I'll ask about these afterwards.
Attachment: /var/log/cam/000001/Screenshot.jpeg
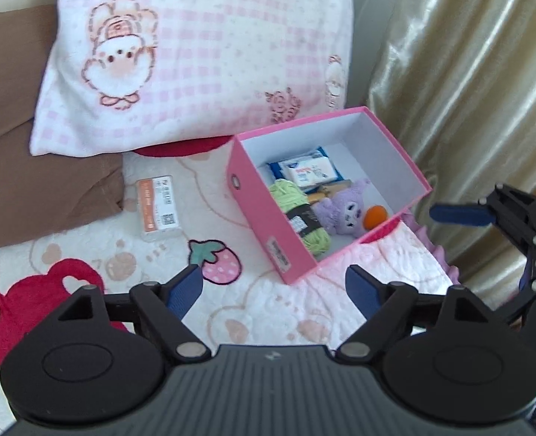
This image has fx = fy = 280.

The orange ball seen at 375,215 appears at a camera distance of 0.47 meters.
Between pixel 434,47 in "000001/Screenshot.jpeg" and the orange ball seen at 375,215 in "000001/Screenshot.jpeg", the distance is 0.55 meters.
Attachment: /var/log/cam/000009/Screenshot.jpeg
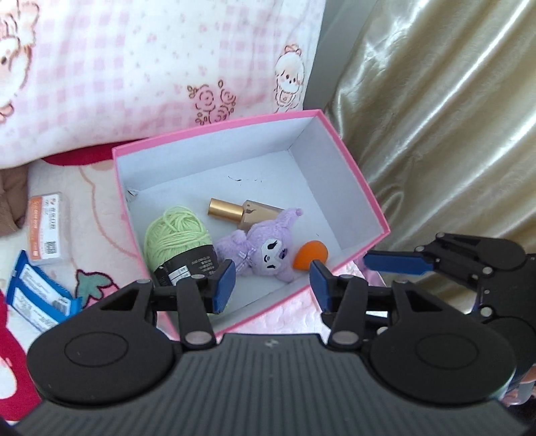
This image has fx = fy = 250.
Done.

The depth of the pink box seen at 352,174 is 0.33 meters.
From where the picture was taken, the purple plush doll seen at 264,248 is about 0.29 meters away.
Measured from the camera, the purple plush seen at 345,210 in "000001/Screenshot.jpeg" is 0.43 meters away.
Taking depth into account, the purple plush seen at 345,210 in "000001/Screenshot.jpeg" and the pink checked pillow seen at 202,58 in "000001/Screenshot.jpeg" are 0.32 meters apart.
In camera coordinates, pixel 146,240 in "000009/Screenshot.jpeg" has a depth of 0.24 meters.
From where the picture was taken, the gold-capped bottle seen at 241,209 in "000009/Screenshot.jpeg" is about 0.33 meters away.
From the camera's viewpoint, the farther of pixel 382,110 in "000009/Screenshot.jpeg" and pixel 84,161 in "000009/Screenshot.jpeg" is pixel 382,110 in "000009/Screenshot.jpeg".
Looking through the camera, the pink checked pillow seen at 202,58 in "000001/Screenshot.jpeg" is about 0.36 meters away.
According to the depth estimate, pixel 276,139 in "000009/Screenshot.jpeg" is 0.37 meters from the camera.
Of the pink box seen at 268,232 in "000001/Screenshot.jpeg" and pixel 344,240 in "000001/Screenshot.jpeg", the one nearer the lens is the pink box seen at 268,232 in "000001/Screenshot.jpeg".
